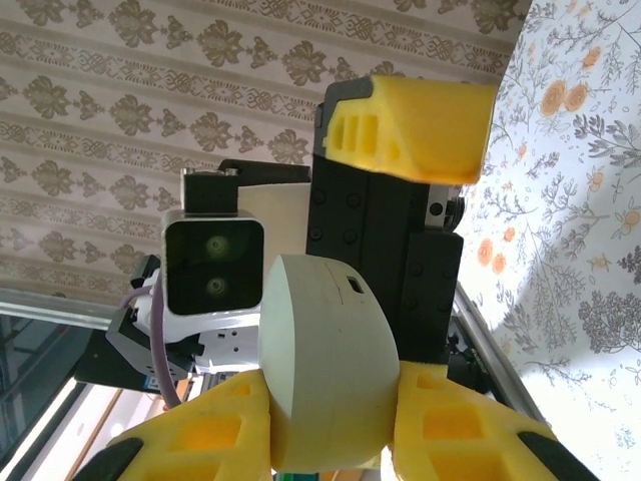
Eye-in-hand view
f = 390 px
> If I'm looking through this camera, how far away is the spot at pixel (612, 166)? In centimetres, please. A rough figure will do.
approx. 34 centimetres
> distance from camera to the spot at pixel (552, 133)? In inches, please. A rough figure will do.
approx. 17 inches
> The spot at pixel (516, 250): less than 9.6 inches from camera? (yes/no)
no
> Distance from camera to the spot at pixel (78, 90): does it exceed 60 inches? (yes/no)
no
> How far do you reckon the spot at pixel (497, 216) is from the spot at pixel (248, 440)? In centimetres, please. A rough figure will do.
approx. 51 centimetres
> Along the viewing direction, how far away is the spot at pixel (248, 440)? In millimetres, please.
approx. 69 millimetres
